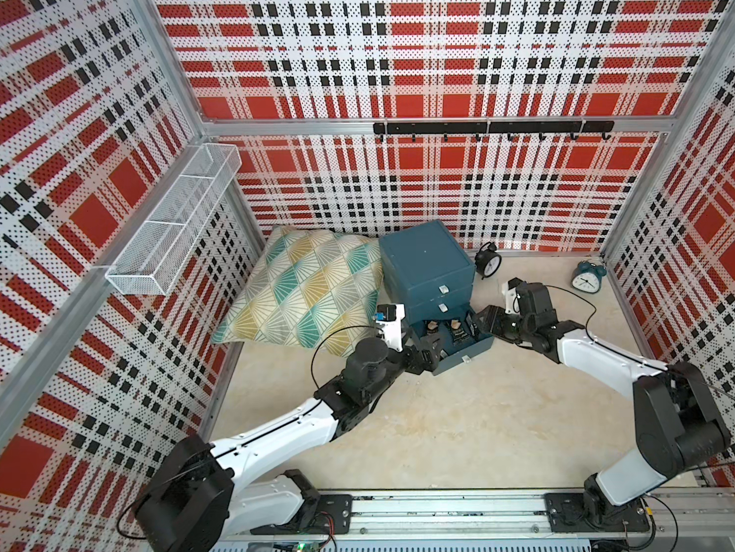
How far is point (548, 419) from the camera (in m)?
0.89
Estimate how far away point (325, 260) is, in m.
0.99
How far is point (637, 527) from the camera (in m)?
0.73
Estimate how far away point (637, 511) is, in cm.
75.5
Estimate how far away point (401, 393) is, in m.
0.92
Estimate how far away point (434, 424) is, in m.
0.88
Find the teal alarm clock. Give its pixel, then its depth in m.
(587, 276), 1.092 m
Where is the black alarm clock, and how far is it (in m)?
(487, 260), 1.123 m
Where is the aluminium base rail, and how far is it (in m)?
(677, 527), 0.679 m
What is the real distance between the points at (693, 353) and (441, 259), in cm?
66.4
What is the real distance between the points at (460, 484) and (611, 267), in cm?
90.1
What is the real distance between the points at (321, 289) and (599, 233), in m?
0.93
